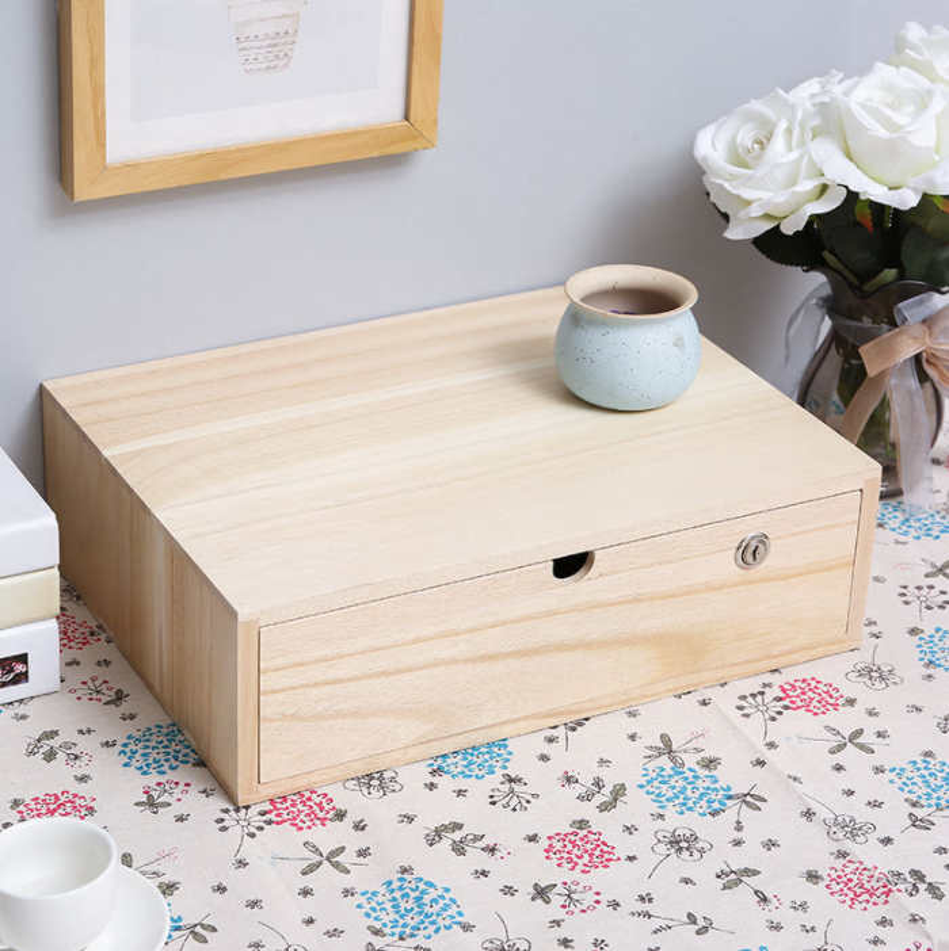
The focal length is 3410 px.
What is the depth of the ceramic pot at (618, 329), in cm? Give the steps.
Edge pixels: (554, 343), (701, 343)
Actual size ≈ 8.1 cm
Size in the image = 701 − 554 = 147 px
Depth = focal length × actual size / size in the image = 3410 × 8.1 / 147 = 187.9 cm
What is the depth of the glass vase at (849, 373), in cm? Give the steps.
Edge pixels: (893, 283), (893, 496)
Actual size ≈ 12.5 cm
Size in the image = 496 − 283 = 213 px
Depth = focal length × actual size / size in the image = 3410 × 12.5 / 213 = 200.1 cm
